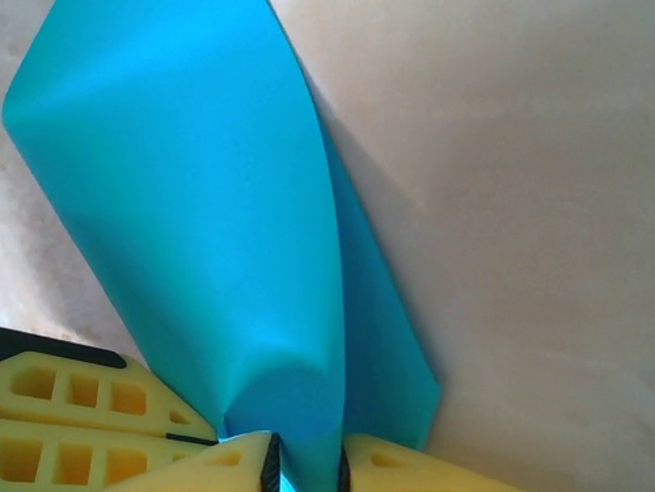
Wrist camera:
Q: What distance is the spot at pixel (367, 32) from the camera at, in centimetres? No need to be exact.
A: 7 centimetres.
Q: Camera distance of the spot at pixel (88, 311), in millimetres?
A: 172 millimetres.
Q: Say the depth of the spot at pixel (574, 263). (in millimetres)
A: 66 millimetres.
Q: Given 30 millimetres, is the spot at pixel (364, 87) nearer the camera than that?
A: No.
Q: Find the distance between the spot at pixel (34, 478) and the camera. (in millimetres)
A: 111 millimetres.
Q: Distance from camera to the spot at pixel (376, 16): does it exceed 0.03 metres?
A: Yes.
